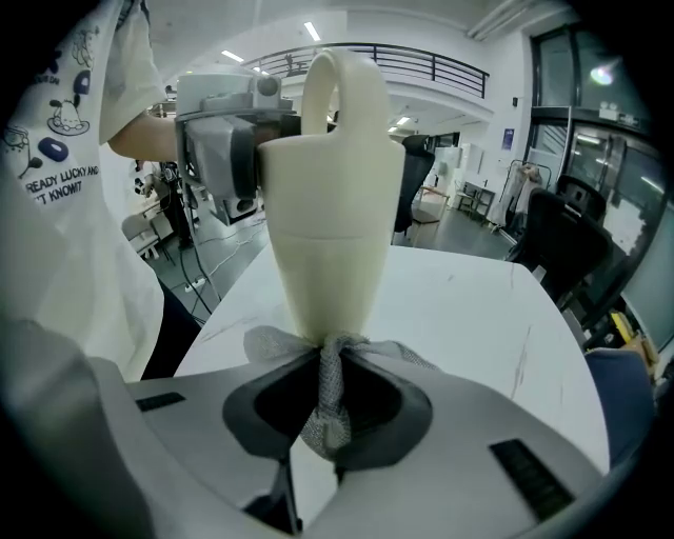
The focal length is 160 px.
depth of the surface at (417, 212):
1.53 m.
estimated depth of the surface at (418, 311):
0.22 m.
the surface at (473, 274) range from camera:
0.27 m.
depth reading for the surface at (449, 141):
3.46 m.
the surface at (480, 280) distance from lens:
0.25 m.
